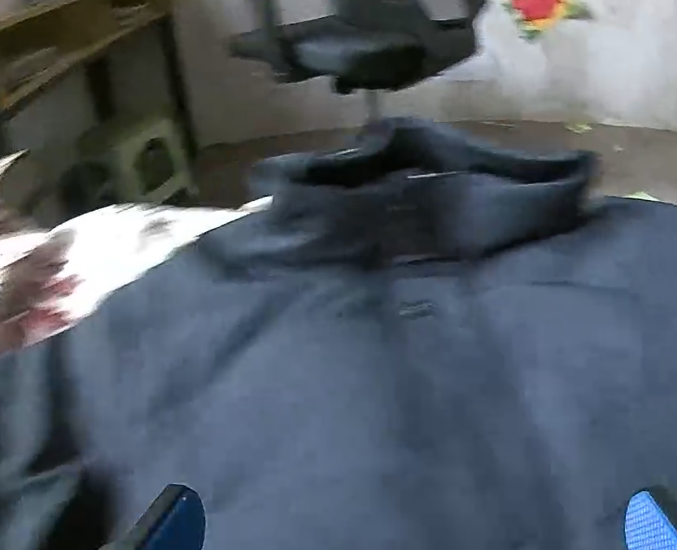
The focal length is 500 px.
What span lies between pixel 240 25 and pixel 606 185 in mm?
1337

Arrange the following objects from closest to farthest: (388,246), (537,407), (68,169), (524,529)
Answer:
1. (524,529)
2. (537,407)
3. (388,246)
4. (68,169)

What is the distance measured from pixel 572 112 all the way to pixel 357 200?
1.822m

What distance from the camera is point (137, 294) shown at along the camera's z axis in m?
0.314

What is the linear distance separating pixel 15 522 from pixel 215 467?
0.102 meters

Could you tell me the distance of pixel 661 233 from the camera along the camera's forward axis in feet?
0.949

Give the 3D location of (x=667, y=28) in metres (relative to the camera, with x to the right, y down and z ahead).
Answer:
(1.241, -1.054, 1.491)

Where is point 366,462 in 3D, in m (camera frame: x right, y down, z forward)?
(0.011, 0.078, 0.198)

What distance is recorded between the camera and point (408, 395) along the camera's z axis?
0.225m

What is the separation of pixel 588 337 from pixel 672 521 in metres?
0.186

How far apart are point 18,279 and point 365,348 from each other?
289 mm

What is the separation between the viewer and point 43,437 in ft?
0.731

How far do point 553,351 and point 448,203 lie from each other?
0.383ft

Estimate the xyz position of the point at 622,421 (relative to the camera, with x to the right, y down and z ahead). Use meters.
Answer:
(0.137, 0.068, 0.205)

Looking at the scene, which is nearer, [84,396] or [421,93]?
[84,396]

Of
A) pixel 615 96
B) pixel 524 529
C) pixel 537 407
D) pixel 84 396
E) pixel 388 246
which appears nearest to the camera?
pixel 524 529

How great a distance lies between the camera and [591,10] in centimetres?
150.3

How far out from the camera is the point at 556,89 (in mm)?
1710

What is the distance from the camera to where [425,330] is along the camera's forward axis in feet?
0.854

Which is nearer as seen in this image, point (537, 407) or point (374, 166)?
point (537, 407)

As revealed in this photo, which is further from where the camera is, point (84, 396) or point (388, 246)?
point (388, 246)

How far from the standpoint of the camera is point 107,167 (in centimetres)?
129.5

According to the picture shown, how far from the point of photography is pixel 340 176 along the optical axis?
295mm
